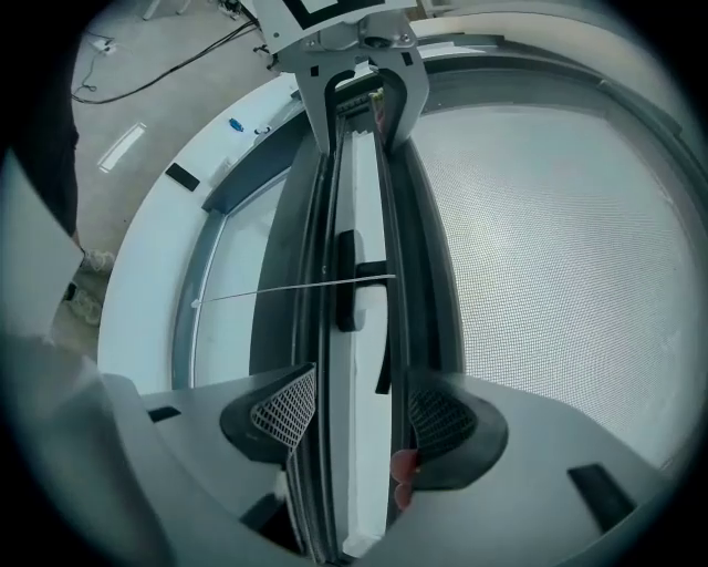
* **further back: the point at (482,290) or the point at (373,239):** The point at (373,239).
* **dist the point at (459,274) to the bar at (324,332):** 15.3 cm.
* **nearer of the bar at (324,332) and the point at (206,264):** The bar at (324,332).
